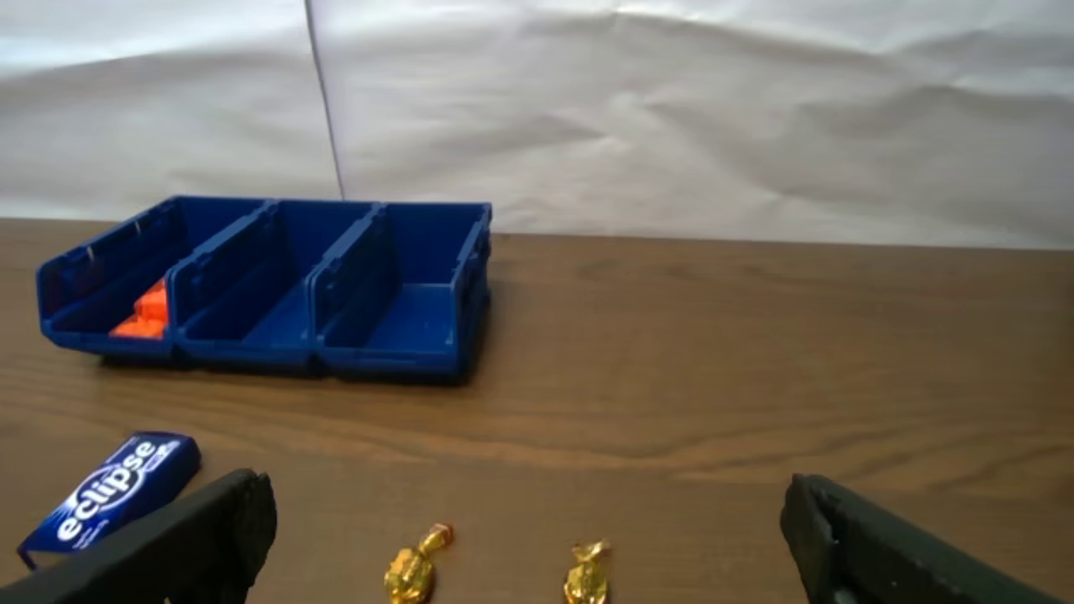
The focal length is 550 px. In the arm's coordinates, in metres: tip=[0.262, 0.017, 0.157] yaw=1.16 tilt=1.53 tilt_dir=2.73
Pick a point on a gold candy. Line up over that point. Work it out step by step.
Gold candy: at (408, 577)
Going straight down, the gripper lands: below the image
Gap right in the image ~ -0.061 m
Gap up in the image ~ 0.080 m
Image right, in the arm's axes = (cos(yaw), sin(yaw)) = (cos(1.16), sin(1.16)) = (0.399, 0.917)
Image up, in the arm's axes = (-sin(yaw), cos(yaw)) = (-0.917, 0.399)
Move = gap right * image right + gap up * image up = -0.061 * (0.399, 0.917) + 0.080 * (-0.917, 0.399) = (-0.098, -0.024) m
Target = tip + move = (0.262, 0.017) + (-0.098, -0.024) = (0.164, -0.007) m
Distance to move = sqrt((-0.098)**2 + (-0.024)**2) = 0.101 m
Lined up before the move (within 0.02 m)? 0.101 >= 0.02, so no
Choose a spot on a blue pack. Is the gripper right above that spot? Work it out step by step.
Blue pack: at (140, 479)
Going straight down, the gripper lands: below the image
Gap right in the image ~ -0.207 m
Gap up in the image ~ 0.122 m
Image right, in the arm's axes = (cos(yaw), sin(yaw)) = (cos(1.16), sin(1.16)) = (0.399, 0.917)
Image up, in the arm's axes = (-sin(yaw), cos(yaw)) = (-0.917, 0.399)
Move = gap right * image right + gap up * image up = -0.207 * (0.399, 0.917) + 0.122 * (-0.917, 0.399) = (-0.194, -0.141) m
Target = tip + move = (0.262, 0.017) + (-0.194, -0.141) = (0.068, -0.124) m
Distance to move = sqrt((-0.194)**2 + (-0.141)**2) = 0.240 m
Lined up (within 0.02 m)? 0.240 >= 0.02, so no
